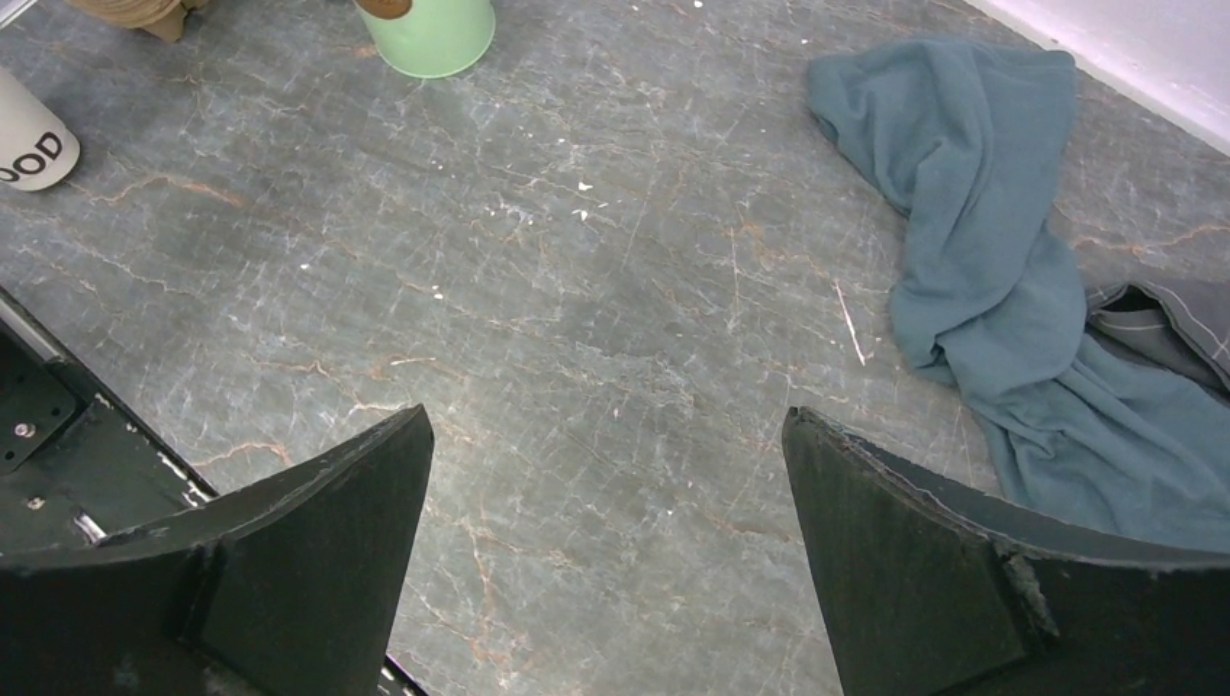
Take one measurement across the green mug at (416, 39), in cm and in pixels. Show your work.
Physical size: about 9.5 cm
Endpoints: (373, 39), (492, 39)
Size in the image = 492 - 373 = 119 px
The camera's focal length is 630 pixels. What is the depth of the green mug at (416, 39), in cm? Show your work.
Depth = focal length * physical size / size in the image = 630 * 9.5 / 119 = 50.3 cm
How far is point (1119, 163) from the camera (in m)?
0.506
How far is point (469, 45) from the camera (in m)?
0.517
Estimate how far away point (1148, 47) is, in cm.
51.0
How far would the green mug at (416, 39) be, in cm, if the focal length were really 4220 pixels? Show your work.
Depth = focal length * physical size / size in the image = 4220 * 9.5 / 119 = 336.9 cm
